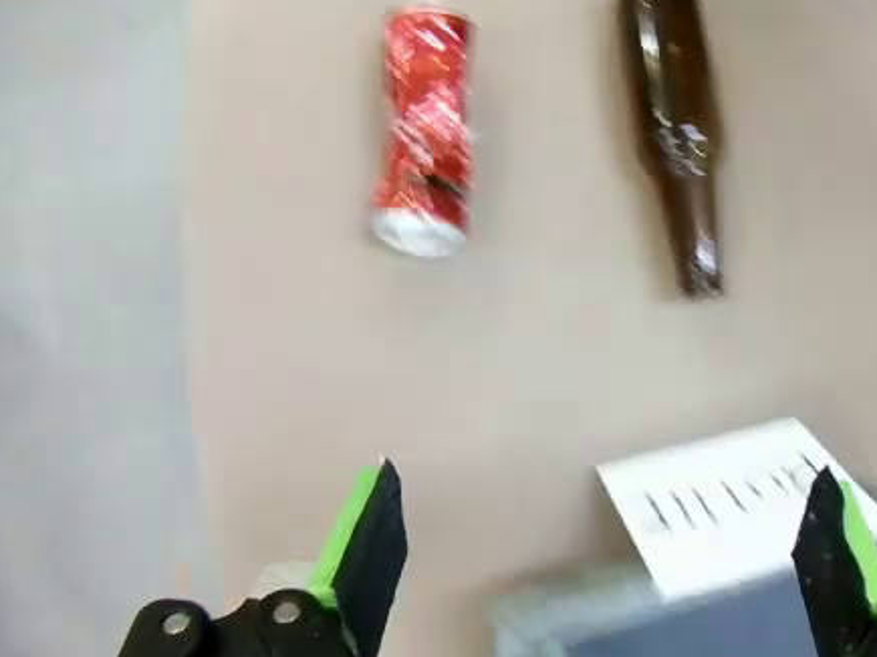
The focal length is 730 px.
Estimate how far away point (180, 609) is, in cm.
9.4
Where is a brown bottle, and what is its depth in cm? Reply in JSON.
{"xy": [670, 73], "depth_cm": 39.6}
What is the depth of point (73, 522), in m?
1.071
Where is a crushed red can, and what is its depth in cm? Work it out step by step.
Position in the image: (422, 188)
Edges: (390, 128), (471, 134)
Span in pixels = √((471 − 390)² + (134 − 128)²) = 81 px
Real span ≈ 4.3 cm
Distance = focal length × real span / span in pixels = 730 × 4.3 / 81 = 38.8 cm
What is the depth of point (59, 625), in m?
1.035
